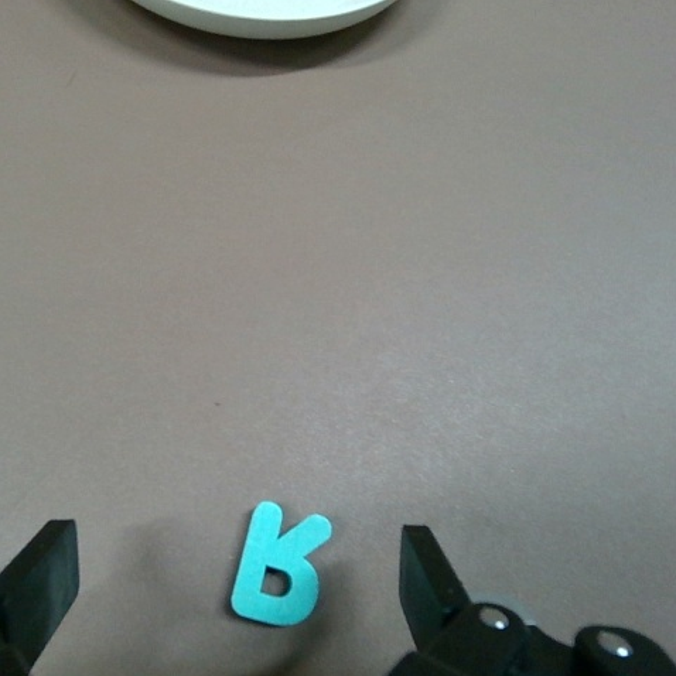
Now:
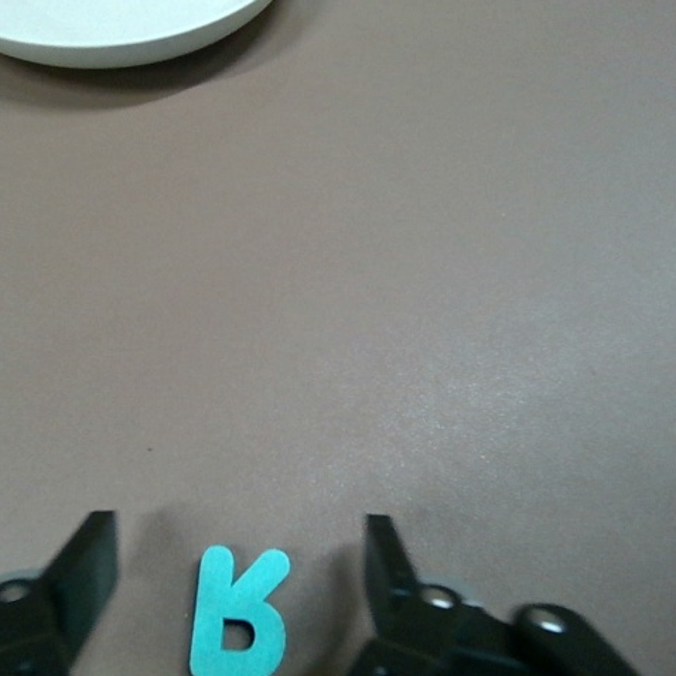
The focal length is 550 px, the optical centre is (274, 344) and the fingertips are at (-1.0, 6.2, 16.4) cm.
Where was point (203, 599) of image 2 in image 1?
[250, 545]
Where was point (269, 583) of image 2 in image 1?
[311, 543]
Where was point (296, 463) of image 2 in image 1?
[346, 442]
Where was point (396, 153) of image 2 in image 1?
[482, 175]
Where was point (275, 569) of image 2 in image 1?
[317, 532]
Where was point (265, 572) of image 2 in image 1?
[308, 533]
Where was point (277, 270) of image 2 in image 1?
[355, 263]
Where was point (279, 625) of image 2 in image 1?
[314, 581]
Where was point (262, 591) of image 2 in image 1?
[303, 549]
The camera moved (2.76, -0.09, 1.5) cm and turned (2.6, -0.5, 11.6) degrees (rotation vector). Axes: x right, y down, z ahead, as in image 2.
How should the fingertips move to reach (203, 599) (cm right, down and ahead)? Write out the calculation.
In image 1: (250, 545)
Lens distortion: small
Corrected for the turn = (250, 545) rotated by (-2.6, 0.5, -11.6) degrees = (299, 574)
Parallax in x = 299 − 203 = 96 px
Pixels from centre = 299 − 274 = 25 px
Depth = (focal length × move right − pixels from centre × move ahead) ÷ parallax = (550 × 2.76 − 25 × 1.5) ÷ 96 = (1518 − 37.5) ÷ 96 = 1480.5 ÷ 96 = 15.4 cm
Right of the camera = (x − centre x) × depth ÷ focal length = (203 − 274) × 15.4 ÷ 550 = -2.0 cm
Down from the camera = (y − centre y) × depth ÷ focal length = (599 − 344) × 15.4 ÷ 550 = 7.1 cm
Offset = (right, down, depth) − fingertips = (-2.0, 7.1, 15.4) − (-1.0, 6.2, 16.4) = (-1.0, 0.9, -1.0) cm
Is that point where the fingertips would close? yes
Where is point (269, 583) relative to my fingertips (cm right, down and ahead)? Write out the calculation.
In image 1: (311, 543)
Lens distortion: small
Corrected for the turn = (311, 543) rotated by (-2.6, 0.5, -11.6) degrees = (359, 559)
Parallax in x = 359 − 269 = 90 px
Pixels from centre = 359 − 274 = 85 px
Depth = (focal length × move right − pixels from centre × move ahead) ÷ parallax = (550 × 2.76 − 85 × 1.5) ÷ 90 = (1518 − 127.5) ÷ 90 = 1390.5 ÷ 90 = 15.4 cm
Right of the camera = (x − centre x) × depth ÷ focal length = (269 − 274) × 15.4 ÷ 550 = -0.1 cm
Down from the camera = (y − centre y) × depth ÷ focal length = (583 − 344) × 15.4 ÷ 550 = 6.7 cm
Offset = (right, down, depth) − fingertips = (-0.1, 6.7, 15.4) − (-1.0, 6.2, 16.4) = (0.9, 0.5, -1.0) cm
Is that point where the fingertips would close? yes
